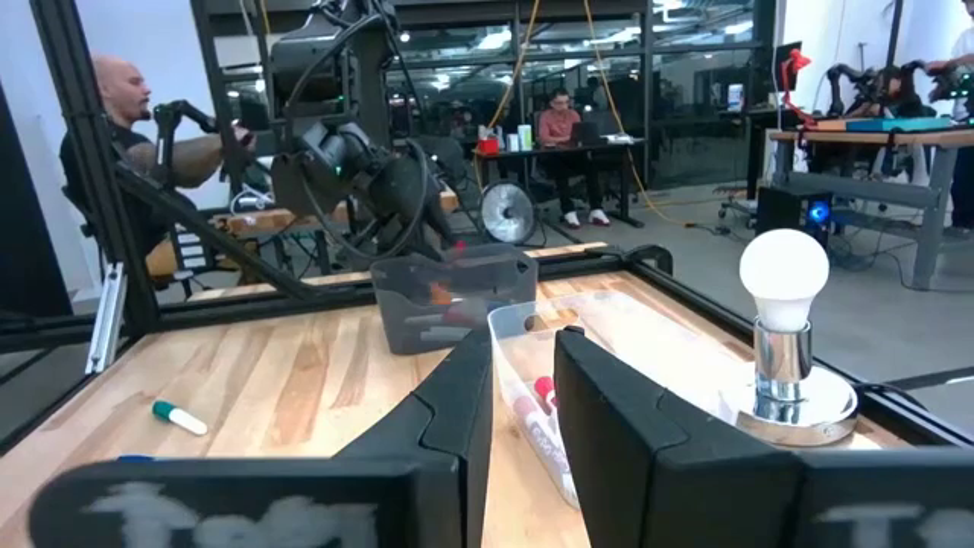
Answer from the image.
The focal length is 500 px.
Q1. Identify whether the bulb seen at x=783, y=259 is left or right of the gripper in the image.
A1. right

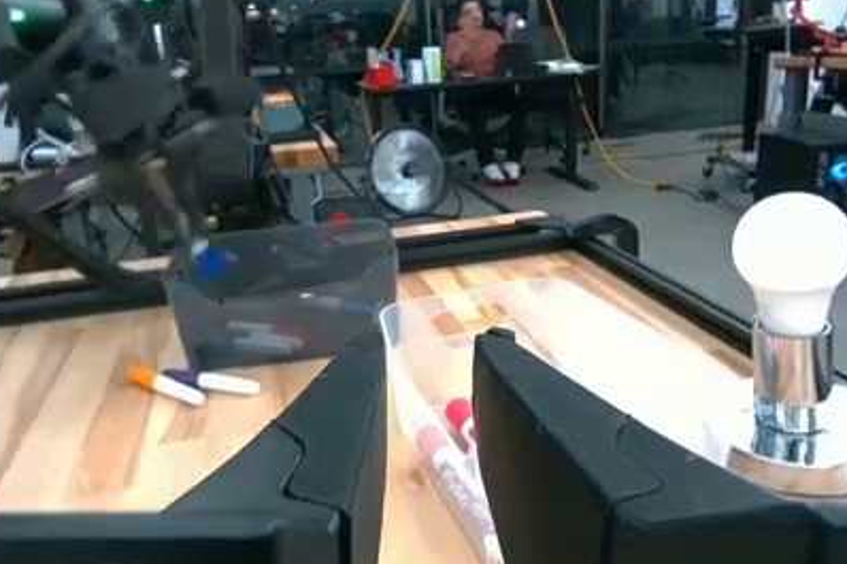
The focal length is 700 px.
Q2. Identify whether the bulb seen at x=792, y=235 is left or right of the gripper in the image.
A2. right

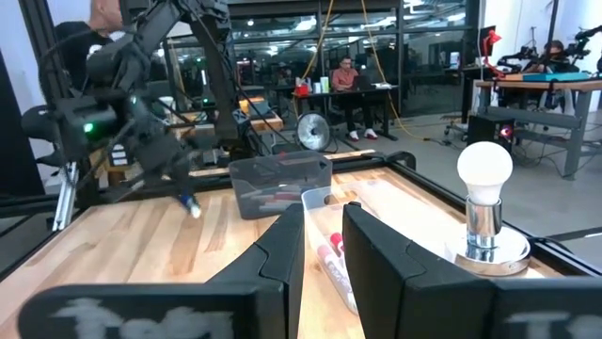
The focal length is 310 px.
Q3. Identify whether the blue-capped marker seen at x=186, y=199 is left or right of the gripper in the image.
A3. left

